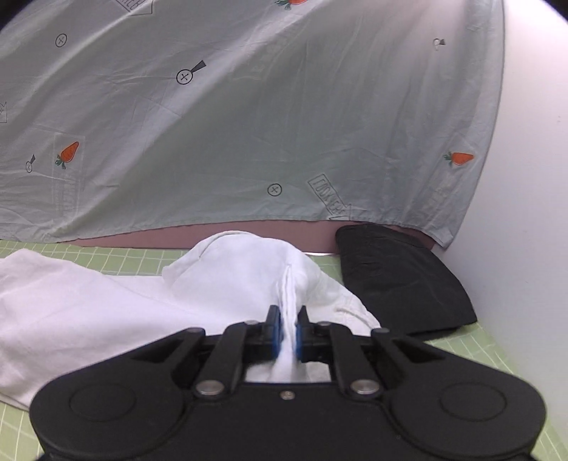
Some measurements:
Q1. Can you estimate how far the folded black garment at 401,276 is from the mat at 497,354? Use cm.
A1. 26.0 centimeters

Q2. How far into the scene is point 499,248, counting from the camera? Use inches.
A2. 16.0 inches

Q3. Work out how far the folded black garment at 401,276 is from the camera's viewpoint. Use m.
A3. 0.453 meters

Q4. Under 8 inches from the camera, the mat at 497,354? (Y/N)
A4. N

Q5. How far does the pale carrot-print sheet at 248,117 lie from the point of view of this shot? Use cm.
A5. 41.3 centimeters

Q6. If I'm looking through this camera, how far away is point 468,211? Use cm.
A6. 49.0 centimeters

